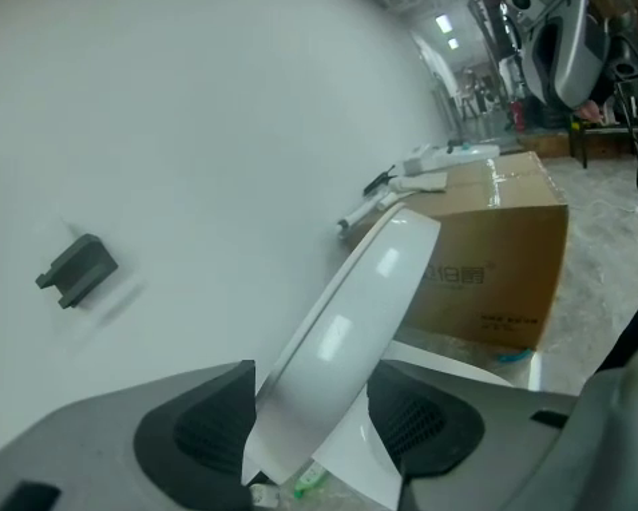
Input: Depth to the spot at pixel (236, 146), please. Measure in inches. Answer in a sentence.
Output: The depth of the spot at pixel (236, 146) is 24.0in.
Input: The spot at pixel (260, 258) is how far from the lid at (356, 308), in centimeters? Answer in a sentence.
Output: The estimated distance from the spot at pixel (260, 258) to the lid at (356, 308) is 61.9cm.
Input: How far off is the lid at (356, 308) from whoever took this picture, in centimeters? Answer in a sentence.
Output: Seen from the camera, the lid at (356, 308) lies at a depth of 9.2cm.
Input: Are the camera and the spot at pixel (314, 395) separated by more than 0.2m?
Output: nope
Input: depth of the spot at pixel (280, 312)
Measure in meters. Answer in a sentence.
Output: The spot at pixel (280, 312) sits 0.719m from the camera.
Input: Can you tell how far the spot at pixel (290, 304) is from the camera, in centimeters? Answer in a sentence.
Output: In camera coordinates, the spot at pixel (290, 304) has a depth of 75.2cm.
